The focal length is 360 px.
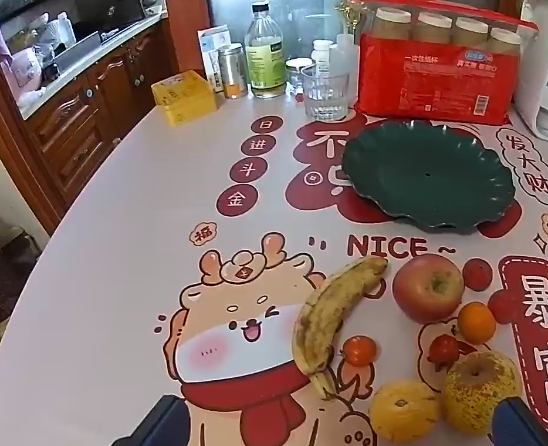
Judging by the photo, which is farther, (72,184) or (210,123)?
(72,184)

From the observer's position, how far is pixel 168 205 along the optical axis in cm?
48.4

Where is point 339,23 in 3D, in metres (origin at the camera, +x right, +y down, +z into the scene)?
(0.111, -0.413, 0.650)

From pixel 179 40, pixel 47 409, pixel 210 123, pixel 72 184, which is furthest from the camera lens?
pixel 72 184

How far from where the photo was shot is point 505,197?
1.270 ft

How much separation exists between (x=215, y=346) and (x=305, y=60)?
1.849ft

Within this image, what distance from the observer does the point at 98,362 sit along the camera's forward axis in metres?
0.33

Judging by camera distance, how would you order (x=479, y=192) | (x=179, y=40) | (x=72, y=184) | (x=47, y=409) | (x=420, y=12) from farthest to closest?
(x=72, y=184), (x=179, y=40), (x=420, y=12), (x=479, y=192), (x=47, y=409)

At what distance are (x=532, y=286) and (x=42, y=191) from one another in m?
1.40

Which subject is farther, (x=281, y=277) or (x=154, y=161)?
(x=154, y=161)

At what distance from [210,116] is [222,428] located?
54.7 cm

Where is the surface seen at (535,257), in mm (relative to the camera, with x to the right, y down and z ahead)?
(304, 27, 342)

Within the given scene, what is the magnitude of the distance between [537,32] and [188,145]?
63.0cm

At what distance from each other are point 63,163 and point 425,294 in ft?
4.80

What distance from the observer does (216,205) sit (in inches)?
18.36

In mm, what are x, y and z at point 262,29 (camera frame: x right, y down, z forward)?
(-35, -359, 602)

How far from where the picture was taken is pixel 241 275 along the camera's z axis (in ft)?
1.24

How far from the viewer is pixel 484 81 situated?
497 mm

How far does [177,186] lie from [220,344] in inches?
10.53

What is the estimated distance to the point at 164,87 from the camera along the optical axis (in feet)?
2.32

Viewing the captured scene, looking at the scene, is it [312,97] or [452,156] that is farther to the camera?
[312,97]

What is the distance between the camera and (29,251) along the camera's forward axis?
4.107 ft

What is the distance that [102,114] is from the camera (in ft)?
5.00
